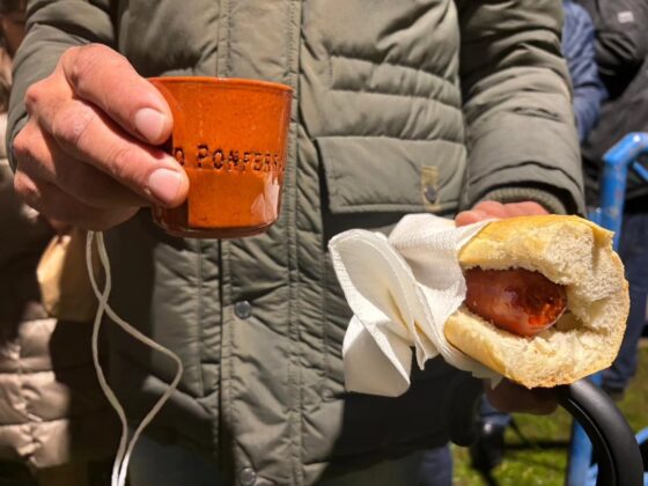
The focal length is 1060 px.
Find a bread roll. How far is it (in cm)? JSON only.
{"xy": [567, 269], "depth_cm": 47.3}
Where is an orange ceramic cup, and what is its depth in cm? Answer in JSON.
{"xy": [226, 154], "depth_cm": 43.3}
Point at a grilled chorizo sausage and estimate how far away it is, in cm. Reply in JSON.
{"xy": [515, 299], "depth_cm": 48.2}
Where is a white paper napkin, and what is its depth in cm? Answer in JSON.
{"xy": [400, 300], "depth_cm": 51.5}
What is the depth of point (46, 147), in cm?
46.1
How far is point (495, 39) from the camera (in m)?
0.631
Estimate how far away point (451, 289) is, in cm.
50.0
